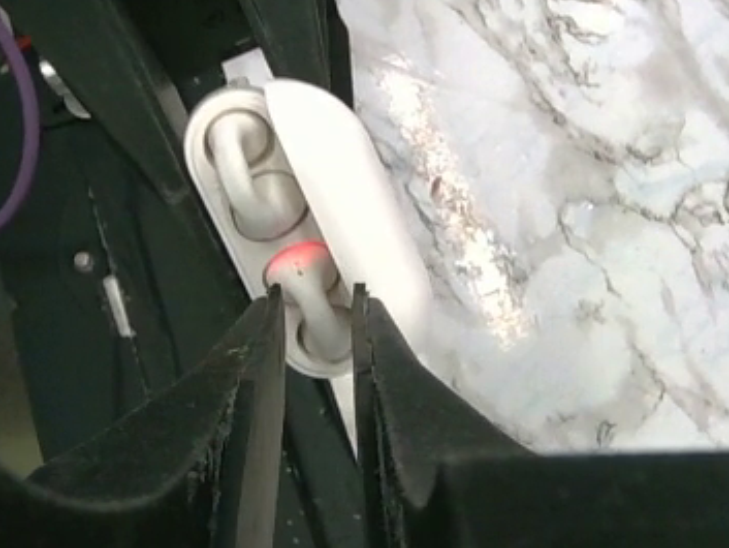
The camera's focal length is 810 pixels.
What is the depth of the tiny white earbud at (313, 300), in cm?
17.6
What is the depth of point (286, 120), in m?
0.156
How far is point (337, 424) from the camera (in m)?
0.423
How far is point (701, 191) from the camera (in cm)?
44.2
